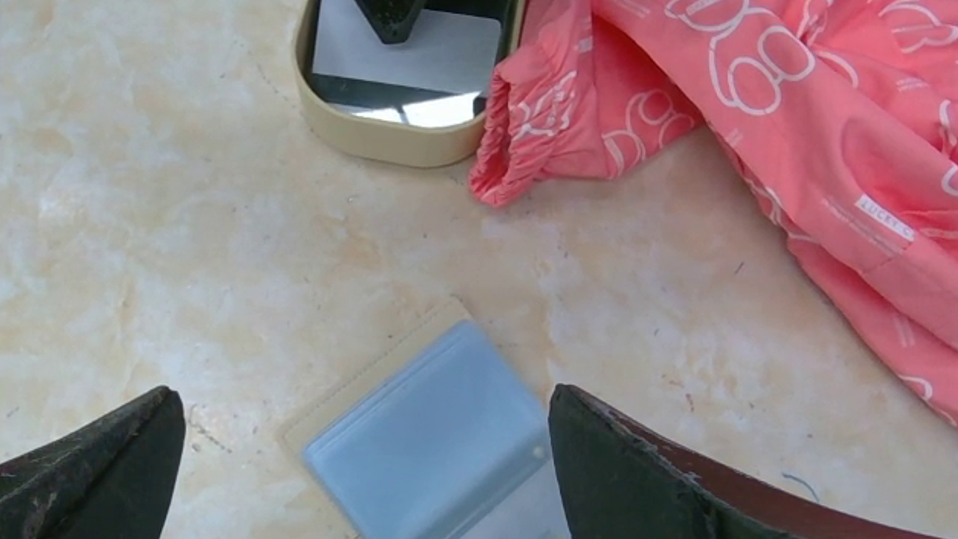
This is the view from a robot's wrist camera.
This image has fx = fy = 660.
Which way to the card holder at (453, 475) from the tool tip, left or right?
right
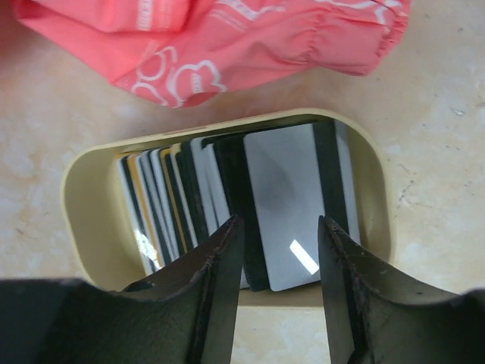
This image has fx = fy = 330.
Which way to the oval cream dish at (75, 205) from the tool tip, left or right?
left
